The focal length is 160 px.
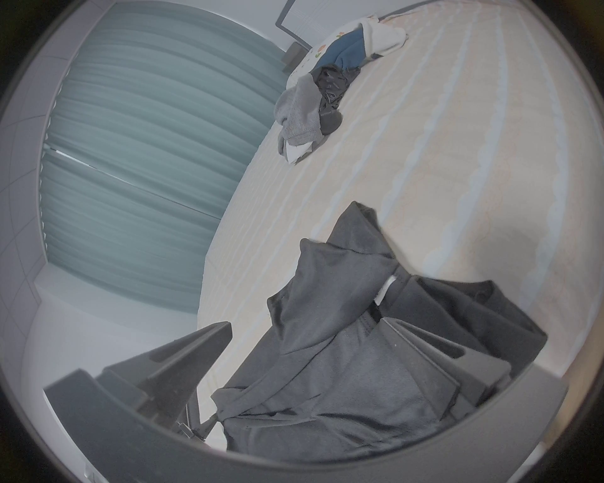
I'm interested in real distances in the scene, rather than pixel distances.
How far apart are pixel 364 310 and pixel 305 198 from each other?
0.728 feet

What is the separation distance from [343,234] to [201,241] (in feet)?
6.03

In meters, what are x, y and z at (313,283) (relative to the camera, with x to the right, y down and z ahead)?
(0.016, 0.053, 0.207)

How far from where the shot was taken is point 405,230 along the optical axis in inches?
5.57

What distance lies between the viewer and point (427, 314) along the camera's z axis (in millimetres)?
96

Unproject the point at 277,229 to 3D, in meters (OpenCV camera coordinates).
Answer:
(-0.052, -0.028, 0.350)

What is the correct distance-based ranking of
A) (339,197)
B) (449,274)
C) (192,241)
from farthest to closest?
(192,241), (339,197), (449,274)

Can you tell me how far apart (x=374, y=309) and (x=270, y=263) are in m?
0.23

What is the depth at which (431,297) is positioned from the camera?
0.315ft

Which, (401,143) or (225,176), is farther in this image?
(225,176)

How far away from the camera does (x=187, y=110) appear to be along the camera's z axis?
955 mm

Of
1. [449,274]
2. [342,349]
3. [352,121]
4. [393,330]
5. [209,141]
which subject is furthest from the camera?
[209,141]

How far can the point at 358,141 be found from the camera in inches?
9.21

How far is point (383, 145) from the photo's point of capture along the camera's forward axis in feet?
0.63

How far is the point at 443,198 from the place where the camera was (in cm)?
11.7

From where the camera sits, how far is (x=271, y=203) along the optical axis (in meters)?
0.43

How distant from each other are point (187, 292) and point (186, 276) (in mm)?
321

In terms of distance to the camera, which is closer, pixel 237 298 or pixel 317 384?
pixel 317 384

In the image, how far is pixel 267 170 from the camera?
612 millimetres

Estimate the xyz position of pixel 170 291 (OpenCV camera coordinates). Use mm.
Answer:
(-1786, 678, 1800)

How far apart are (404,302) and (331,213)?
0.15m

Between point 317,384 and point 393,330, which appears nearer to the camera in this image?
point 393,330

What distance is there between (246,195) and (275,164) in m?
0.30
